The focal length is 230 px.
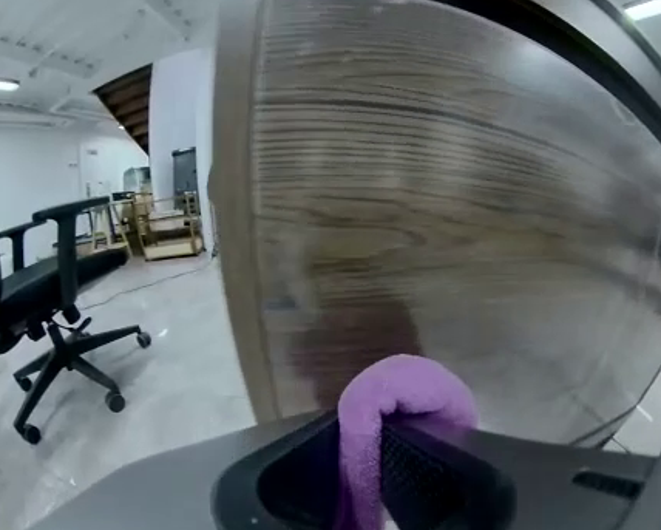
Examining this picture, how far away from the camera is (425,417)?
3.15 inches

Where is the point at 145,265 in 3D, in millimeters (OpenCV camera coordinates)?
(-2022, -54, 2243)

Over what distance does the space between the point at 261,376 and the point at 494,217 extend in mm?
161

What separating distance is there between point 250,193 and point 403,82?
0.080 m

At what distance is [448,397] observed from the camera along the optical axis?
81 millimetres

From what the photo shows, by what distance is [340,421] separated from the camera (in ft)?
0.270

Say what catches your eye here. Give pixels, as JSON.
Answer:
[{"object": "wooden door", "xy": [468, 198]}]

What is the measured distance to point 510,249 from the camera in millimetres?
110

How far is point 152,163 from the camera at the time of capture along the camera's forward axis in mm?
2639

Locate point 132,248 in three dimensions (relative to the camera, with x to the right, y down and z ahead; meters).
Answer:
(-2.518, -0.286, 2.539)

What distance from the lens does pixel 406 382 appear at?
0.274 ft

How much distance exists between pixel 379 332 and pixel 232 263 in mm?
81

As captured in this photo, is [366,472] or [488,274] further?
[488,274]

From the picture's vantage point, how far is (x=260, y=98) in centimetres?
8.6

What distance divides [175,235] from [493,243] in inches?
129.03

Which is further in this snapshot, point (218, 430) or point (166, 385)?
point (166, 385)

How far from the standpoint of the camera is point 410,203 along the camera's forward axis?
0.100m

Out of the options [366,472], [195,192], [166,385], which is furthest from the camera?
[195,192]
